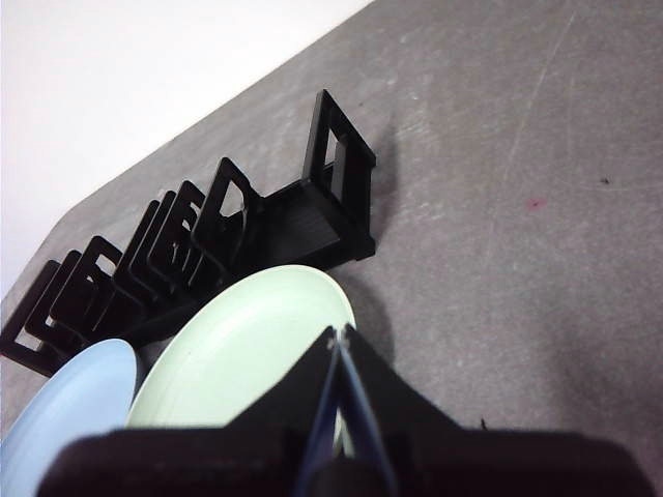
alignment offset from the gripper's centerline to the green plate at column 249, row 348 (m) = 0.06 to the left and 0.12 down
left or right from the fingertips to the rack at column 260, row 222 = left
remaining end effector advance to the rack at column 260, row 222 (m) = 0.31
